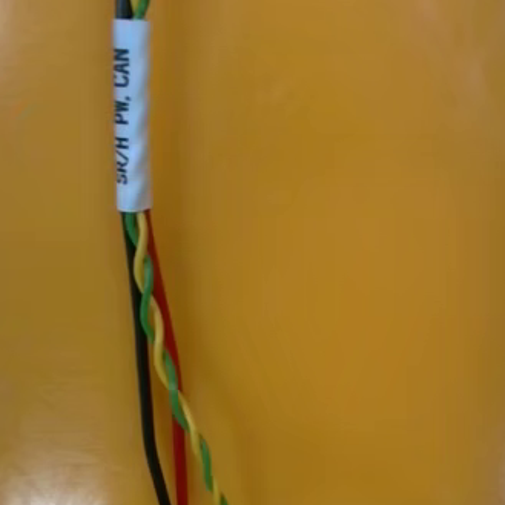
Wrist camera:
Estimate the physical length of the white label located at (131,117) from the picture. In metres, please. Looks like 0.024 m.
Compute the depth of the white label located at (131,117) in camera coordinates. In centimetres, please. Looks like 7.7 cm.
